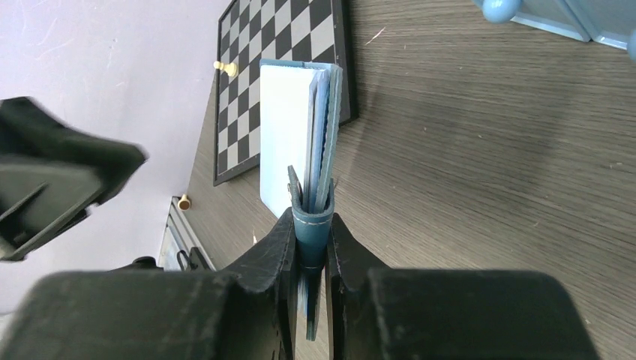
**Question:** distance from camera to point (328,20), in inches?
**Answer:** 13.1

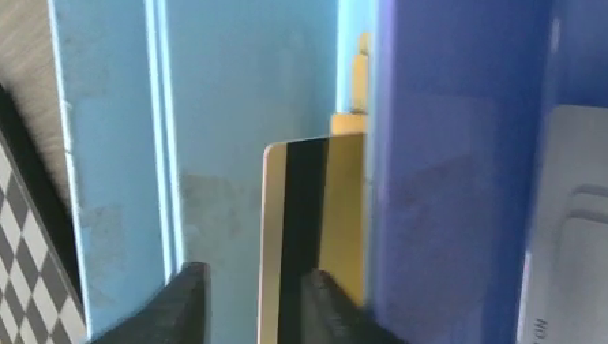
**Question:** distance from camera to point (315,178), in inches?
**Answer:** 5.8

